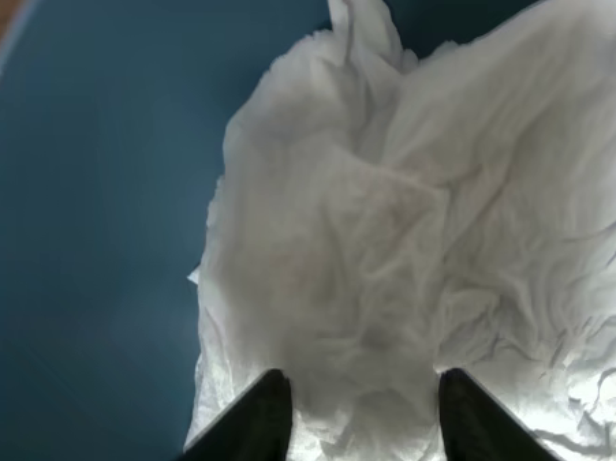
| depth at the surface at x=331, y=284 (millimeters) | 97 |
| the crumpled white tissue at pixel x=466, y=221 ↔ the surface at x=32, y=23 distance (millimeters) | 86 |
| straight-line distance the surface at x=250, y=201 to the dark blue plate at pixel x=71, y=235 (millimeters) | 37 |
| the crumpled white tissue at pixel x=466, y=221 camera range (millimeters) | 92 |
